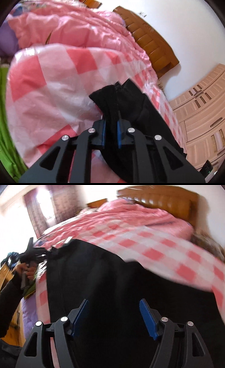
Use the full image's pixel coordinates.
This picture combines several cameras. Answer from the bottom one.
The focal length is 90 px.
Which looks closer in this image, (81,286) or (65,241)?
(81,286)

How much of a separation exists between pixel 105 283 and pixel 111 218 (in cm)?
70.9

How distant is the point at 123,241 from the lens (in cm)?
34.9

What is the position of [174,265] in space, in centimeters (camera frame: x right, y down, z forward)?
(17.0, -3.1, 21.3)

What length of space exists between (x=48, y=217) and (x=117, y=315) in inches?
171.60

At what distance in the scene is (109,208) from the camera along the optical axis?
1.20m

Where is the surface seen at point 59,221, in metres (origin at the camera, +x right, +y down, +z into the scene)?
(-2.262, -2.314, 2.960)

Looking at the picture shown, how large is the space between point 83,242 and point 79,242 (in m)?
0.01

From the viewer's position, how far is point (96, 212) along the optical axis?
1.11 m

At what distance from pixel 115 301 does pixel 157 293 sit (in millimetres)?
79

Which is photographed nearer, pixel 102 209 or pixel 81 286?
pixel 81 286

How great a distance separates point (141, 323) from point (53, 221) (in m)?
4.36

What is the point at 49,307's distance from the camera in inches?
7.44

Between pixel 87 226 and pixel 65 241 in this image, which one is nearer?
pixel 65 241

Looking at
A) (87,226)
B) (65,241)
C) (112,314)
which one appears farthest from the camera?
(87,226)

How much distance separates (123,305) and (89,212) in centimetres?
309.5

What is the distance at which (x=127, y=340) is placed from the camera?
11.8cm

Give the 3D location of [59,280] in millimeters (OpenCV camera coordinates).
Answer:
(-152, 11, 236)

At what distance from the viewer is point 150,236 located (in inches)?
13.48

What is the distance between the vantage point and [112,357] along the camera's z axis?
0.10m

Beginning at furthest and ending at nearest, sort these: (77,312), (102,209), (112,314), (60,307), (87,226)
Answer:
(102,209), (87,226), (60,307), (112,314), (77,312)

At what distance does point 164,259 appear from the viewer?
238mm

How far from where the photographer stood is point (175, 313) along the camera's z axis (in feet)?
0.41
